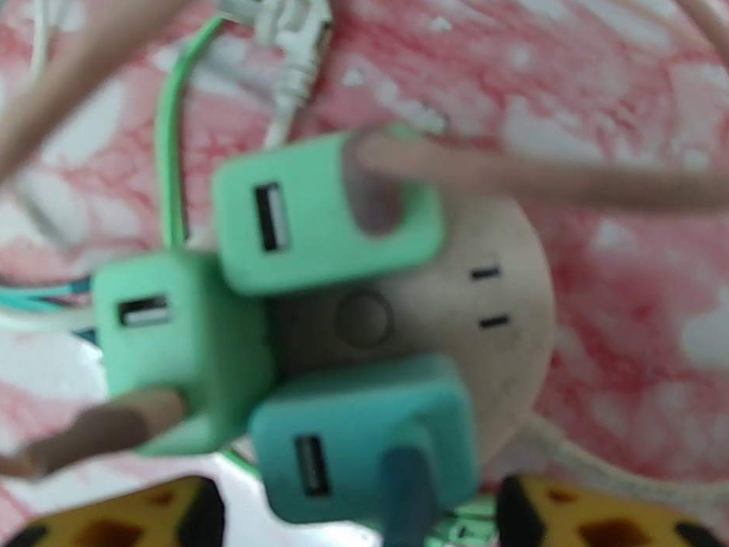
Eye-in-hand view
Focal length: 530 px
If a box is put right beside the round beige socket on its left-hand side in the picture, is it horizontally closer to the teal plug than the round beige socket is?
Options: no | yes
yes
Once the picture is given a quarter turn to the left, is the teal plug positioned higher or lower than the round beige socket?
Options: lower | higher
lower
